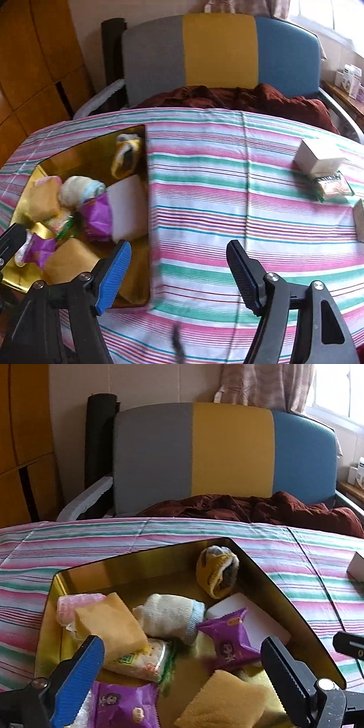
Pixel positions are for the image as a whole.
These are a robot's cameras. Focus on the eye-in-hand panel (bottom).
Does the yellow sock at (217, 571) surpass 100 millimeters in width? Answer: No.
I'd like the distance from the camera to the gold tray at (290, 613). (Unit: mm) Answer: 228 millimeters.
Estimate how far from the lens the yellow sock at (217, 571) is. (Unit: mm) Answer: 288 millimeters.
